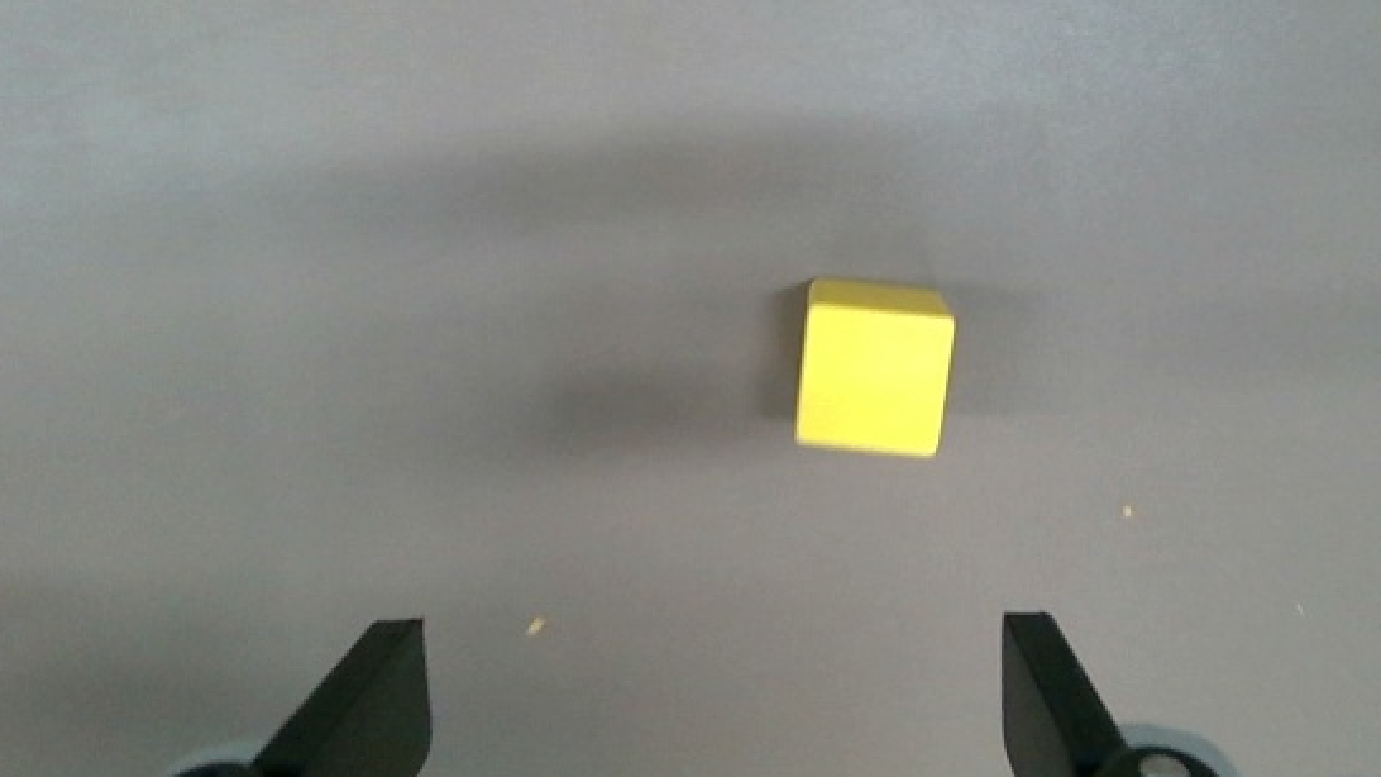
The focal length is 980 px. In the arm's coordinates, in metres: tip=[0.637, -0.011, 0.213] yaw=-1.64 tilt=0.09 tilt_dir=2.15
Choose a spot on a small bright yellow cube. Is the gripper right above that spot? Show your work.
Small bright yellow cube: pixel (878, 348)
Spot straight below the gripper: (786, 337)
Offset right in the picture ≈ 0.034 m
Offset up in the picture ≈ 0.007 m
Picture right, in the arm's axes = (cos(yaw), sin(yaw)) = (cos(-1.64), sin(-1.64)) = (-0.069, -0.998)
Picture up, in the arm's axes = (-sin(yaw), cos(yaw)) = (0.998, -0.069)
Move = offset right × picture right + offset up × picture up = 0.034 × (-0.069, -0.998) + 0.007 × (0.998, -0.069) = (0.005, -0.034) m
Target = tip + move = (0.637, -0.011) + (0.005, -0.034) = (0.642, -0.045) m
Length of the move = √(0.005² + (-0.034)²) = 0.034 m
Lined up (within 0.02 m)? 0.034 ≥ 0.02, so no
